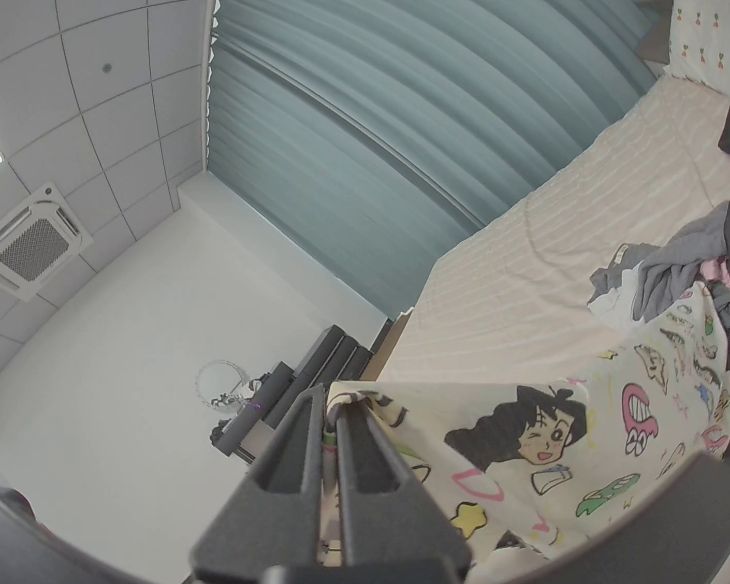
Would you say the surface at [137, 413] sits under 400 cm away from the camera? Yes.
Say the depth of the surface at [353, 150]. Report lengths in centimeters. 171.9 cm.
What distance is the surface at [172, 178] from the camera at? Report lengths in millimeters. 2285 mm.
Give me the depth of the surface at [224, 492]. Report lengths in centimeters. 216.2 cm.
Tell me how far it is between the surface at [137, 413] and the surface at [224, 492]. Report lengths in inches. 46.1 in.
